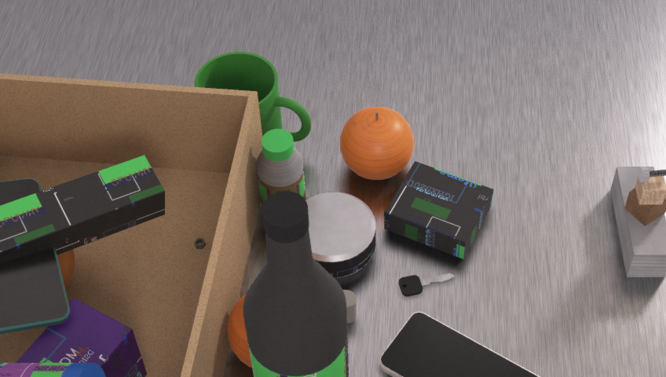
The real-world distance between the bottle at pixel (294, 301) and the can at pixel (341, 232) is approximately 28 centimetres.
Comparing the bottle at pixel (294, 301) with the bolt at pixel (647, 174), the nearer to the camera is the bottle.
The z-distance from the camera to the key at pixel (418, 283) is 100 centimetres.
The Euclidean distance from the bolt at pixel (647, 174) to the key at pixel (418, 283) measures 23 centimetres.
By my estimate, the can at pixel (341, 232) is 100 centimetres from the camera.
Along the camera's viewing axis, the point at (557, 29) is 122 centimetres out.
